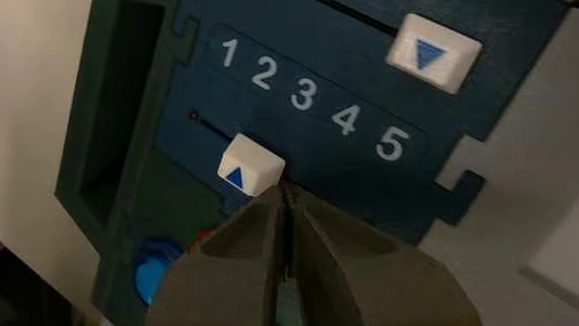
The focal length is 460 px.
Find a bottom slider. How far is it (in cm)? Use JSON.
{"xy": [251, 167], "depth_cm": 14.0}
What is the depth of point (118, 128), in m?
0.207
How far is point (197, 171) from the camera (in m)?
0.170
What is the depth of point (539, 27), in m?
0.106
